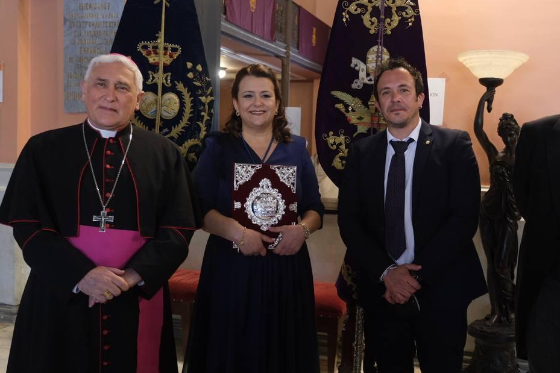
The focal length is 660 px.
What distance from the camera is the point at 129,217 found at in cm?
220

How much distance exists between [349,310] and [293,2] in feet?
17.3

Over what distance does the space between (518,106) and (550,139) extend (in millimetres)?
2731

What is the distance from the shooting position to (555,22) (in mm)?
4558

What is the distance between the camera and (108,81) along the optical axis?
220 cm

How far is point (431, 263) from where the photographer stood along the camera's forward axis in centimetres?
224

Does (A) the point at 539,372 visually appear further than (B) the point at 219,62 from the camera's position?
No

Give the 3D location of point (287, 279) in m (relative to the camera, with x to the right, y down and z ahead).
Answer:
(0.03, 0.35, 2.45)

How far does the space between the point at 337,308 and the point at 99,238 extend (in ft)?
5.55

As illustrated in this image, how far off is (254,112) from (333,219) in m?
1.96

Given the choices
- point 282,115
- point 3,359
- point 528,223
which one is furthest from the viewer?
point 3,359

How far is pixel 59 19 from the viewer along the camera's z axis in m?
4.91

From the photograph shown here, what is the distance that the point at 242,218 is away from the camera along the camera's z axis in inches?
97.5

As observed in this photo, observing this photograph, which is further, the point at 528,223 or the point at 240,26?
the point at 240,26

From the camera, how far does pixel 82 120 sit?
484 centimetres

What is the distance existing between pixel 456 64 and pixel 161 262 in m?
3.34

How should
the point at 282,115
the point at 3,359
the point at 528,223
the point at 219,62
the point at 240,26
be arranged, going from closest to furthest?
the point at 528,223 → the point at 282,115 → the point at 219,62 → the point at 3,359 → the point at 240,26

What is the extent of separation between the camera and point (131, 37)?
3.00 metres

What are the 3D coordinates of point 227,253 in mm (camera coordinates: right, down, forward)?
(-195, 253, 2467)

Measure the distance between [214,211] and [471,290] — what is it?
0.99 meters

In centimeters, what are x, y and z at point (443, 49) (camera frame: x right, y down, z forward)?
(122, -102, 485)

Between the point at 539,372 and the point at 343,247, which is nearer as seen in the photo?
the point at 539,372

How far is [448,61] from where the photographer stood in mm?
4833
